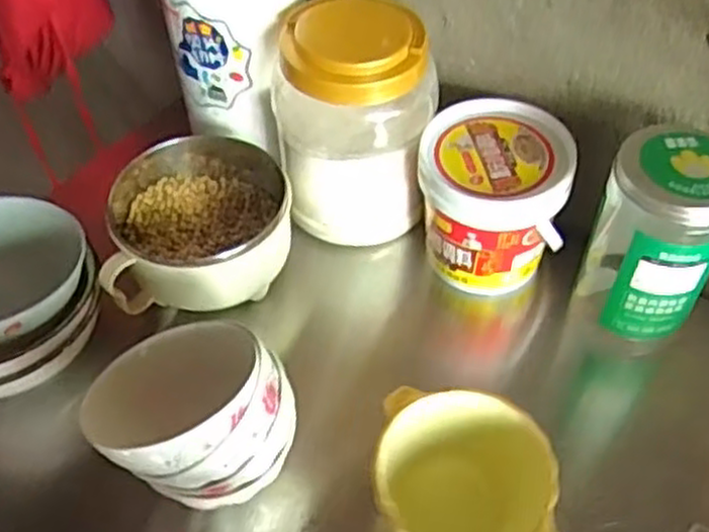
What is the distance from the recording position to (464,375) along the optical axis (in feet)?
2.582

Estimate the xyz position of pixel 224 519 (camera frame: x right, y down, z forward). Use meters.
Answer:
(-0.097, 0.189, 0.585)

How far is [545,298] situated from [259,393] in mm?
356

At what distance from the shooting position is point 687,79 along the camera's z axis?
1.952 ft

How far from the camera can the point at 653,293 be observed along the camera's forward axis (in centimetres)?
60.4

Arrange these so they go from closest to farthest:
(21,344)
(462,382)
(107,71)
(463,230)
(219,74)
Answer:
(21,344) < (463,230) < (219,74) < (462,382) < (107,71)

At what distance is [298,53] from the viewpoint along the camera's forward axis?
641 mm

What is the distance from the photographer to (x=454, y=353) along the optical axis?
774 mm

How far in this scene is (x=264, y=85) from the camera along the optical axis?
71.4 cm

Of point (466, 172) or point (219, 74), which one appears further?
point (219, 74)

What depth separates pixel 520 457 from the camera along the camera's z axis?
540mm

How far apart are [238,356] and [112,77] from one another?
66.4cm

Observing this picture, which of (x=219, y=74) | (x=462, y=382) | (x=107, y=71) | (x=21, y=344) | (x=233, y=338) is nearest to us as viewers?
(x=233, y=338)

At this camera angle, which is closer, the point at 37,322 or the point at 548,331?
the point at 37,322

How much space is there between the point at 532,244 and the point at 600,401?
0.184m

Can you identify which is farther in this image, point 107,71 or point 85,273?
point 107,71

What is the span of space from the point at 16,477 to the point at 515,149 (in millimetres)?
490

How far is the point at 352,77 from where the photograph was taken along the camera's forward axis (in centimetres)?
64.1

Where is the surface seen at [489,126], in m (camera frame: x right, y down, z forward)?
(0.118, -0.122, 0.678)

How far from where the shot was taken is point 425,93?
65.1cm

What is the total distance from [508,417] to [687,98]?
0.954 ft

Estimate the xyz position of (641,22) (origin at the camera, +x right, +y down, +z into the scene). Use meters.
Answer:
(0.219, -0.186, 0.585)

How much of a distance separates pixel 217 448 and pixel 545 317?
1.264 ft
